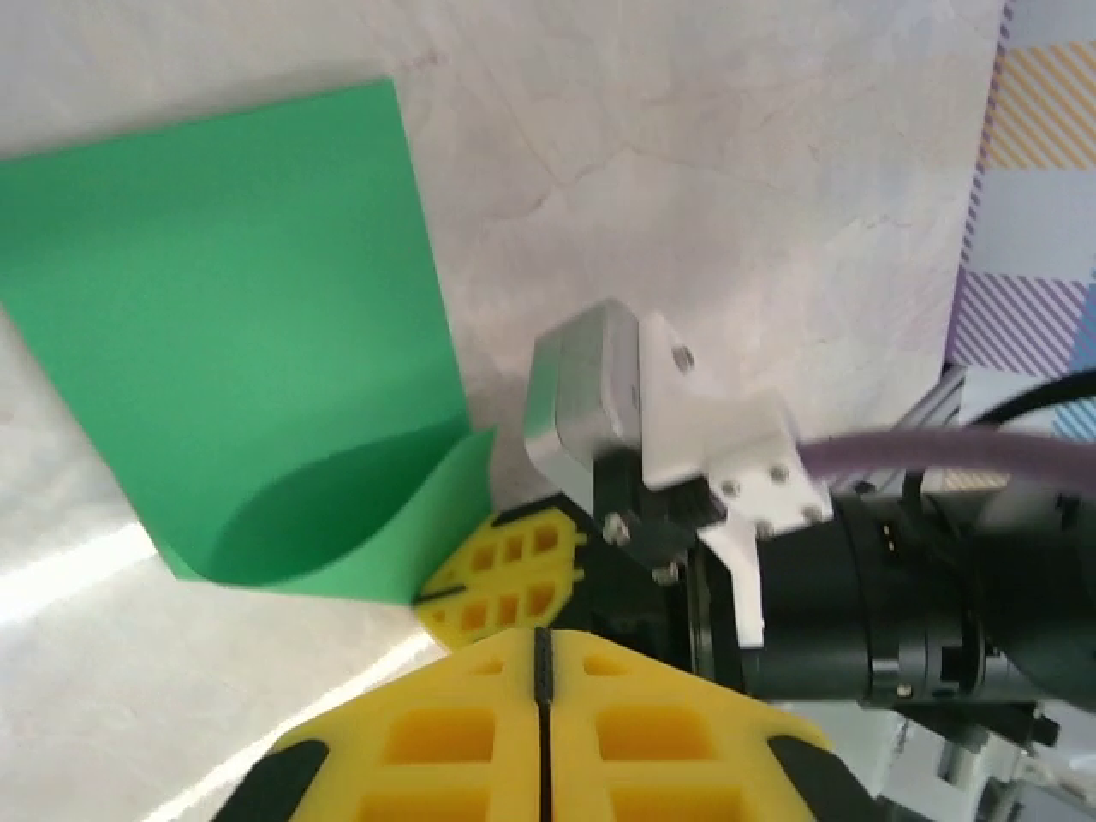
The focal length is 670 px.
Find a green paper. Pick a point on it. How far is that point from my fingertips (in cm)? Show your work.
Where the fingertips would meet: pixel (544, 667), depth ≈ 9.3 cm
Green paper: pixel (218, 283), depth ≈ 15.4 cm
Forward = object depth - fingertip depth = 15.4 - 9.3 = 6.1 cm
Right of the fingertips ≈ -7.4 cm
Down from the fingertips ≈ -6.5 cm
Distance = sqrt(forward^2 + right^2 + down^2) = sqrt(6.1^2 + (-7.4)^2 + (-6.5)^2) = 11.6 cm
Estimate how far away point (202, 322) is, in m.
0.154
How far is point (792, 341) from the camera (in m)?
0.363
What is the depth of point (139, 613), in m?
0.161
